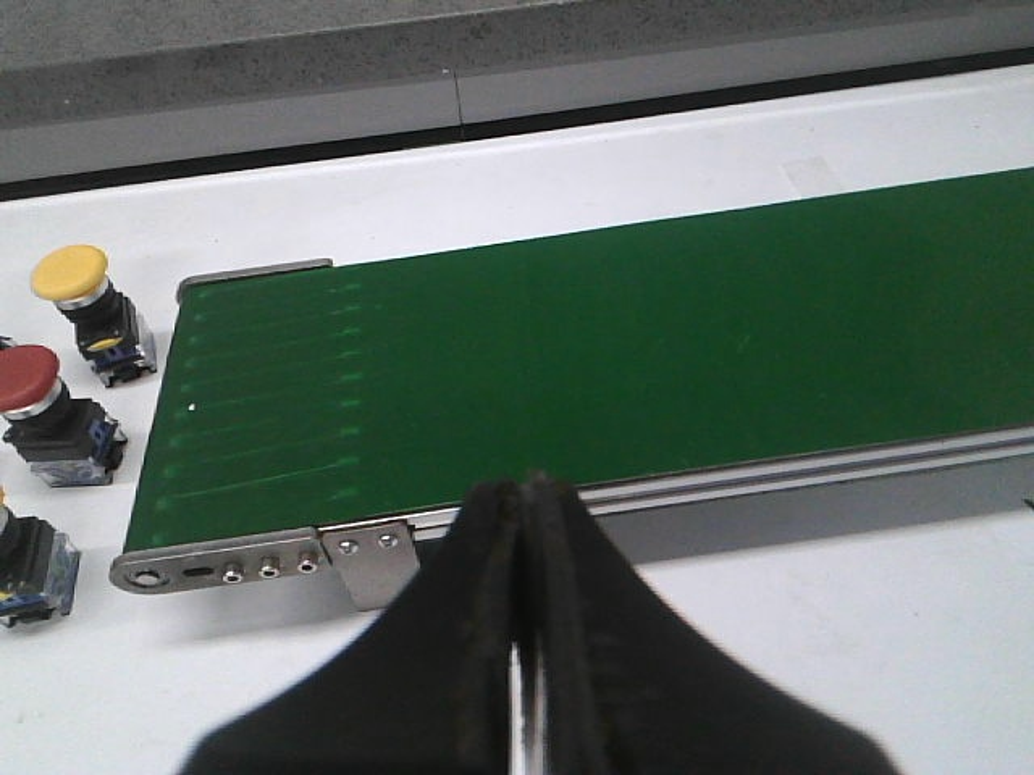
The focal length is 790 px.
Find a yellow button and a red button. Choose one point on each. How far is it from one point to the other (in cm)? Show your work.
Yellow button: at (70, 273), depth ≈ 40.5 cm
Red button: at (26, 364), depth ≈ 36.5 cm
Gap in the image plane ≈ 4.5 cm
Depth gap = 40.5 − 36.5 = 4.0 cm
Distance = √(gap in the image plane² + depth gap²) = √(4.5² + 4.0²) = 6.0 cm
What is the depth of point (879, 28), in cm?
56.0
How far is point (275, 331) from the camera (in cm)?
37.6
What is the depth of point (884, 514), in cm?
36.6
